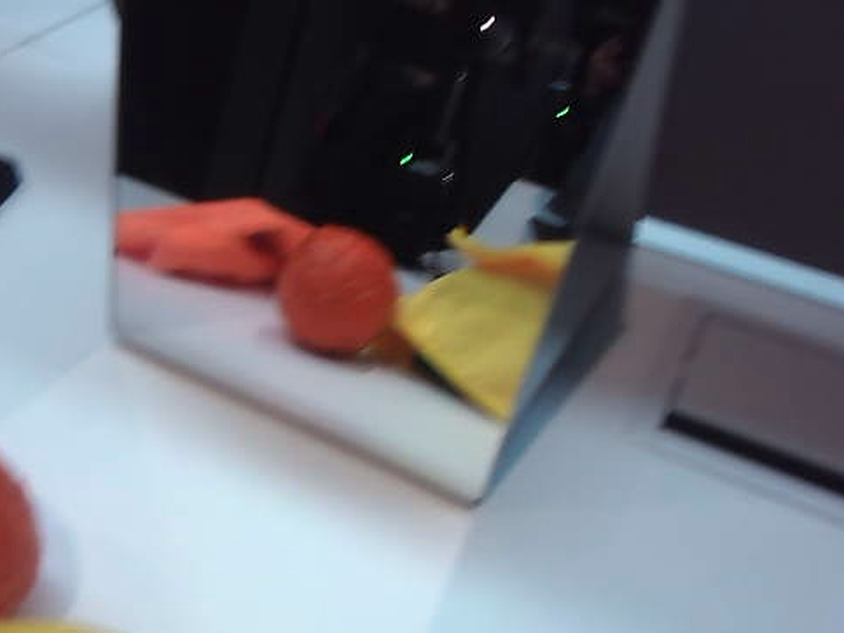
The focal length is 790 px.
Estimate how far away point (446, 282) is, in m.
0.293
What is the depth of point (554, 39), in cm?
24.1
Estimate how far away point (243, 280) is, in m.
0.335
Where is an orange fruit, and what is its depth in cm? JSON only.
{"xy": [339, 292], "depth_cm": 31.4}
